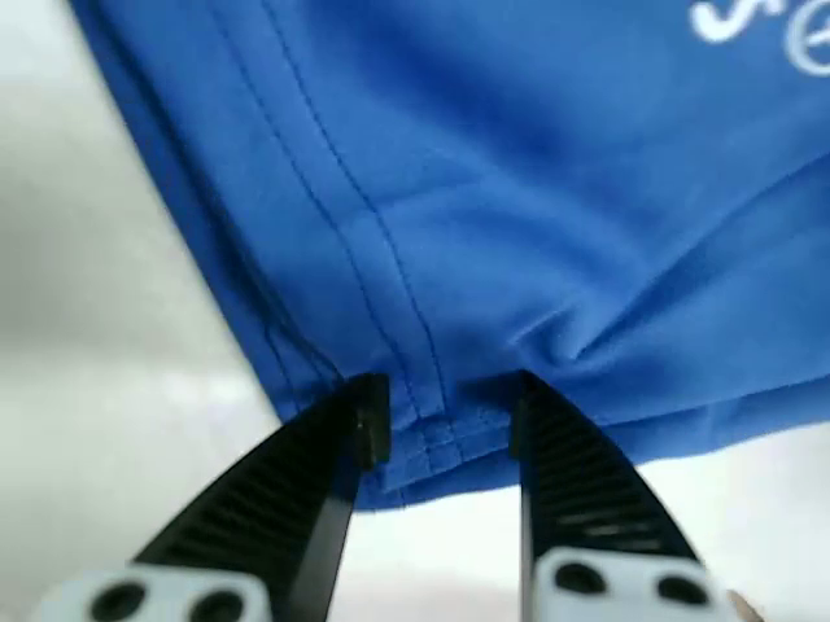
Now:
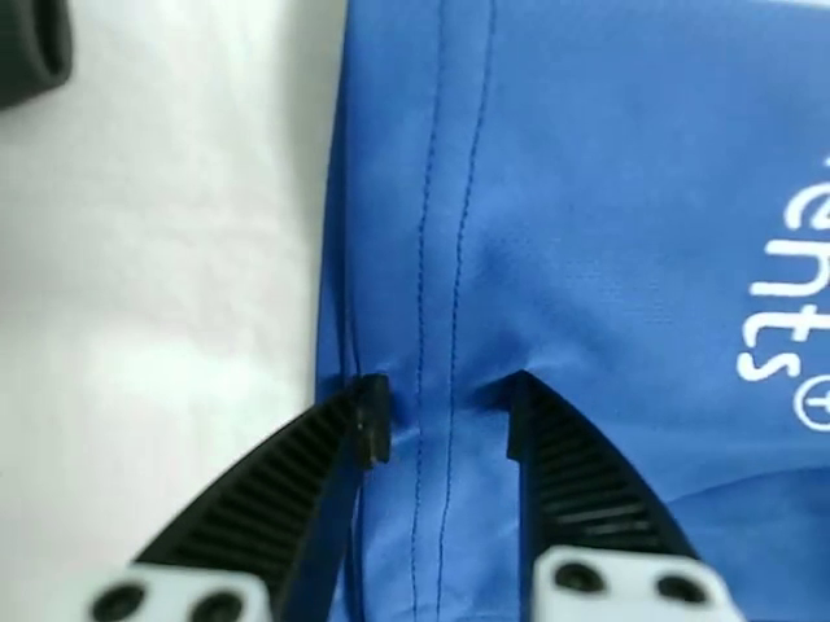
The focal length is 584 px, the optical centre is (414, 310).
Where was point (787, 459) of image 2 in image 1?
[771, 171]
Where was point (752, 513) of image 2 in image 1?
[748, 253]
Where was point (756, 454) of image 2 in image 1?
[729, 176]
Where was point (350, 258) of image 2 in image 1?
[137, 75]
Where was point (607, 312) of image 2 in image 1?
[479, 46]
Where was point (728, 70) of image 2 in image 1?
out of view
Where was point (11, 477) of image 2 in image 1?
out of view
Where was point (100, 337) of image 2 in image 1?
out of view
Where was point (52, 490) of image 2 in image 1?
out of view
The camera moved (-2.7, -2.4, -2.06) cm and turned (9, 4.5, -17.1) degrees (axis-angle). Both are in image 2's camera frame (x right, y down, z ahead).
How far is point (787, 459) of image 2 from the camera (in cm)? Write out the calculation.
Match in image 1: (771, 171)
Lens distortion: small
Without the rotation = (771, 171) rotated by (-9, -4.5, 17.1) degrees = (718, 365)
Shift in y = 365 - 459 = -94 px
Pixels from centre = 365 - 310 = 55 px
Depth = (focal length × move down - pixels from centre × move ahead) / shift = (584 × (-2.4) - 55 × (-2.06)) / (-94) = (-1401.6 - (-113.3)) / (-94) = -1288.3 / (-94) = 13.7 cm
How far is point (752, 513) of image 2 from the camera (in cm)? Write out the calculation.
Match in image 1: (748, 253)
Lens distortion: small
Without the rotation = (748, 253) rotated by (-9, -4.5, 17.1) degrees = (682, 435)
Shift in y = 435 - 513 = -78 px
Pixels from centre = 435 - 310 = 125 px
Depth = (focal length × move down - pixels from centre × move ahead) / shift = (584 × (-2.4) - 125 × (-2.06)) / (-78) = (-1401.6 - (-257.5)) / (-78) = -1144.1 / (-78) = 14.7 cm
